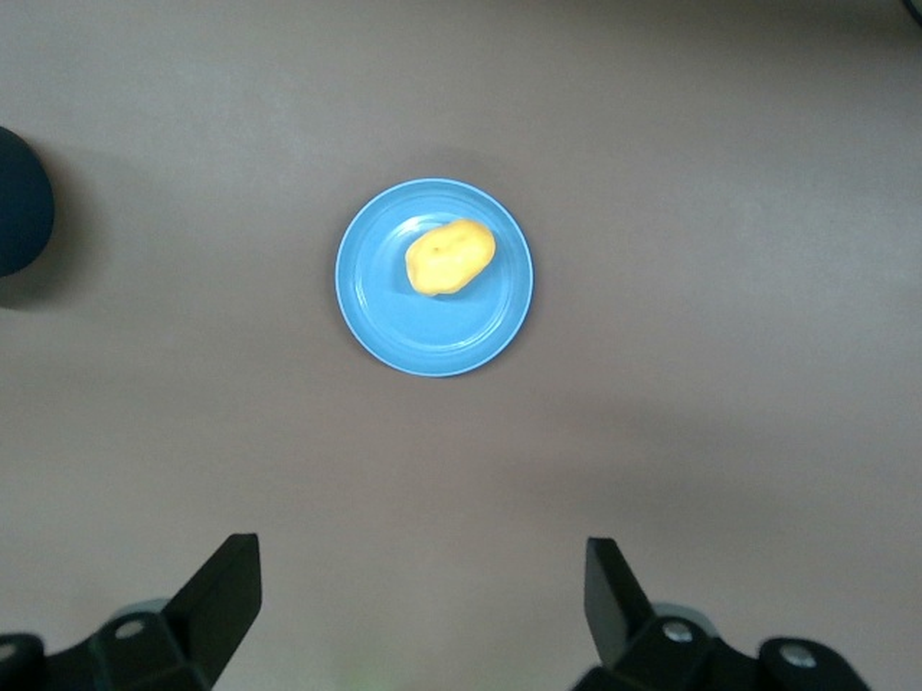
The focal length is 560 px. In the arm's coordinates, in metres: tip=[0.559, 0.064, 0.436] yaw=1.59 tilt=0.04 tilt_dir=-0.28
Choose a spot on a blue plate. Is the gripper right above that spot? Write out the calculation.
Blue plate: pixel (442, 334)
Going straight down, the gripper lands at: (455, 342)
Offset right in the picture ≈ -0.013 m
Offset up in the picture ≈ 0.008 m
Picture right, in the arm's axes = (cos(yaw), sin(yaw)) = (cos(1.59), sin(1.59)) = (-0.019, 1.000)
Picture up, in the arm's axes = (-sin(yaw), cos(yaw)) = (-1.000, -0.019)
Move = offset right * picture right + offset up * picture up = -0.013 * (-0.019, 1.000) + 0.008 * (-1.000, -0.019) = (-0.008, -0.013) m
Goal = tip + move = (0.559, 0.064) + (-0.008, -0.013) = (0.551, 0.051) m
Distance to move = sqrt((-0.008)^2 + (-0.013)^2) = 0.015 m
Lined up (within 0.02 m)? 0.015 < 0.02, so yes
